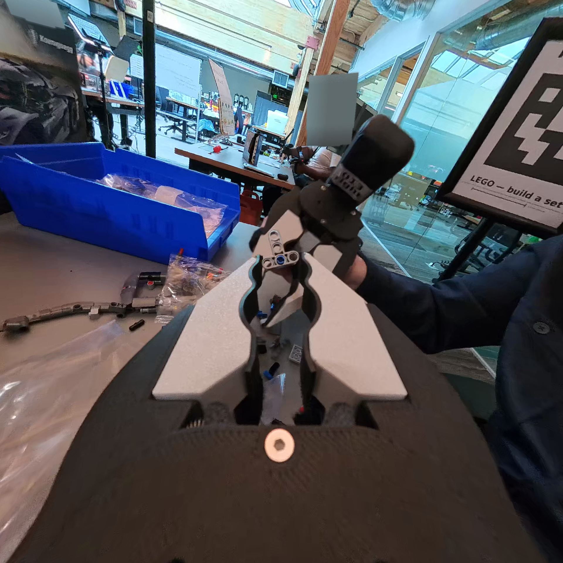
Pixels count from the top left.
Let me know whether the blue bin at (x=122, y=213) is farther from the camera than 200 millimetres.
yes

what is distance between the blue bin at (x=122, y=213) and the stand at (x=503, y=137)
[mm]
708 millimetres

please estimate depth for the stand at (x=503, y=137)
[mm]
475 millimetres

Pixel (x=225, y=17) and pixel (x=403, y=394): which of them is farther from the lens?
pixel (x=225, y=17)

